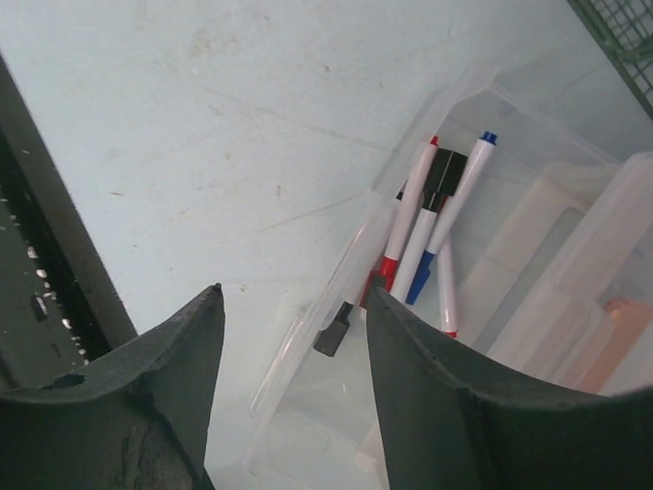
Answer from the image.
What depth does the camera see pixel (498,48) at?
The camera is 26.7 centimetres from pixel (498,48).
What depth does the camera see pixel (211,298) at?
The camera is 13.0 centimetres from pixel (211,298).
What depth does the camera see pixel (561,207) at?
The camera is 28.4 centimetres from pixel (561,207).
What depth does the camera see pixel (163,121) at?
The camera is 24.8 centimetres from pixel (163,121).
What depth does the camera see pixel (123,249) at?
The camera is 25.5 centimetres from pixel (123,249).
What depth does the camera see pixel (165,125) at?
The camera is 24.9 centimetres from pixel (165,125).
